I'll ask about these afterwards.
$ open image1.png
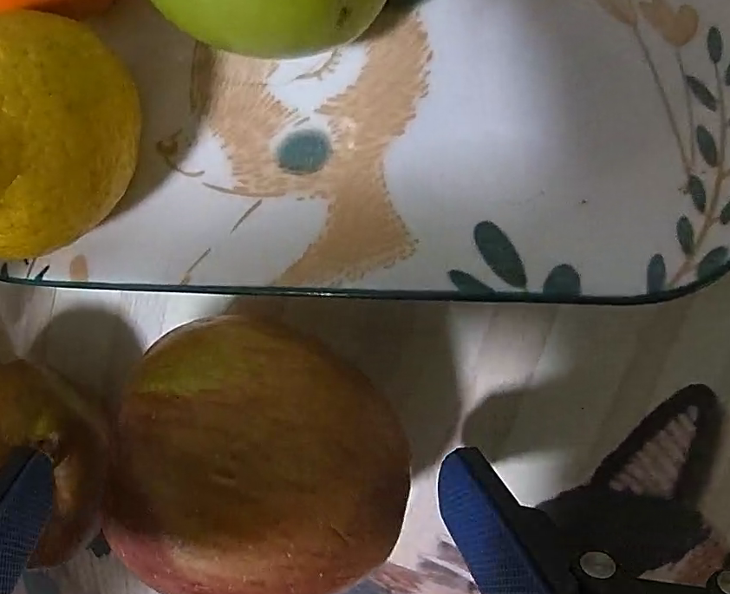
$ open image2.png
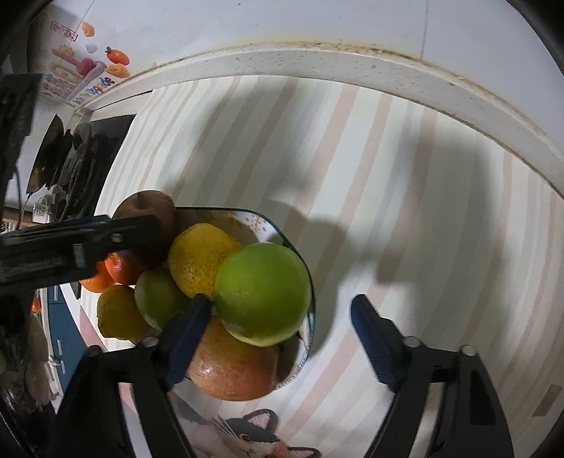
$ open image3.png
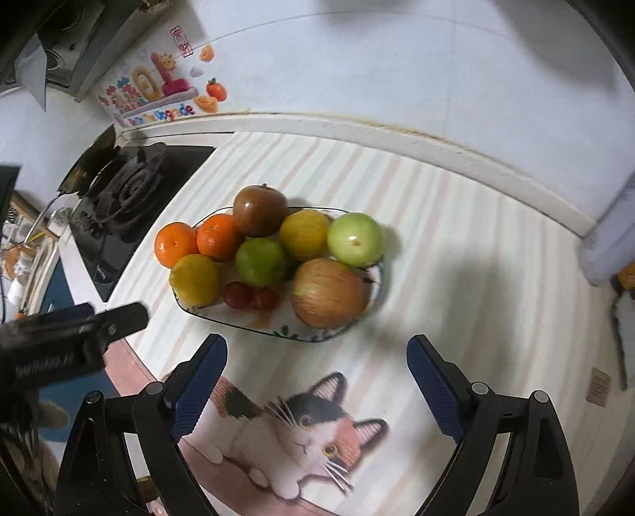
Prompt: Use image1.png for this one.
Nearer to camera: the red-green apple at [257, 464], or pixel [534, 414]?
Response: The red-green apple at [257, 464].

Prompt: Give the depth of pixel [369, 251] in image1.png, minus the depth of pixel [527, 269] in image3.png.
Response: -12.2cm.

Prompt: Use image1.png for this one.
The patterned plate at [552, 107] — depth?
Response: 11.4cm.

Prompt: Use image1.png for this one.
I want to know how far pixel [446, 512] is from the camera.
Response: 11.2cm.

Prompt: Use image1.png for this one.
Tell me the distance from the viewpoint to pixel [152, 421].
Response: 8.8cm.

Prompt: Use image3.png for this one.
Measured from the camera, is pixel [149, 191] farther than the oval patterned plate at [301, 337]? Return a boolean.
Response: True

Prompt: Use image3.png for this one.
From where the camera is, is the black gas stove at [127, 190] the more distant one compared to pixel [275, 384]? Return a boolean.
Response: True

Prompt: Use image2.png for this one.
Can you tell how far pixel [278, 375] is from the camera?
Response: 13.1cm.

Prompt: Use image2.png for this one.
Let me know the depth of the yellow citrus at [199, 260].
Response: 14.0cm.

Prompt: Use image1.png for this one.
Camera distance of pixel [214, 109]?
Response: 13.1cm.

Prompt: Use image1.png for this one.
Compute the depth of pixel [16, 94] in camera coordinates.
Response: 8.4cm.

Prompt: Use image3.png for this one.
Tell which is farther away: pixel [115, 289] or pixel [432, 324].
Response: Pixel [115, 289].

